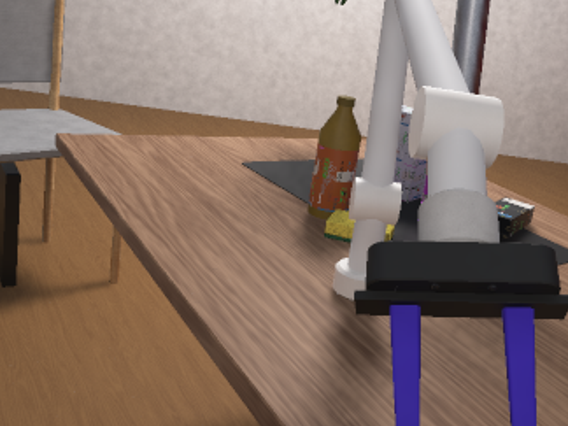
> For the box at pixel (512, 216) and the spot at pixel (379, 205), which is farther from the camera?
The box at pixel (512, 216).
> Which is farther out, the spot at pixel (362, 302) or the bottle at pixel (335, 162)?
The bottle at pixel (335, 162).
> If I drew a straight line from the spot at pixel (379, 205) to the box at pixel (512, 216), how long would it be, in centimeters?
44.4 centimeters.
> distance from the spot at pixel (523, 209) to the bottle at pixel (335, 162), in centimeters?
38.7 centimeters.
> Seen from the camera, which is farther off, the spot at pixel (370, 228) or the spot at pixel (288, 151)?
The spot at pixel (288, 151).
> How long would a straight line from the spot at pixel (370, 228) to the spot at pixel (475, 0) be, in centimeters?
65.6 centimeters.
> Tell me the distance from the viewpoint to the spot at pixel (475, 0). In centimeters, please.
121.6 centimeters.
> What's the straight distance from the spot at pixel (362, 302) over to the spot at pixel (300, 163), in centimeters?
101.9 centimeters.
